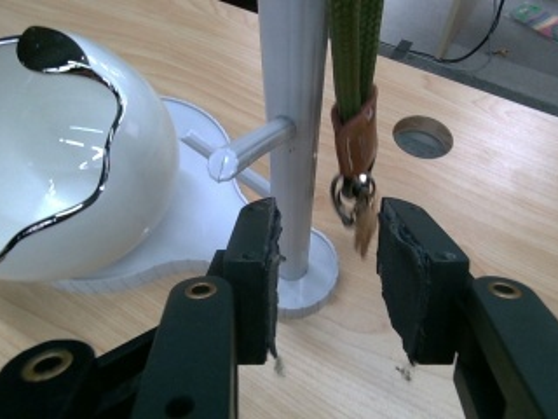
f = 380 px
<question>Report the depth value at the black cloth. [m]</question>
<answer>not visible</answer>
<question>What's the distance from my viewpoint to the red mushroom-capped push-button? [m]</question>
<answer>red mushroom-capped push-button not visible</answer>
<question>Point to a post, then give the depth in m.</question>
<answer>[293, 131], 0.126 m</answer>
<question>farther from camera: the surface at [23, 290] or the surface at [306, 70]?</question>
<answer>the surface at [23, 290]</answer>
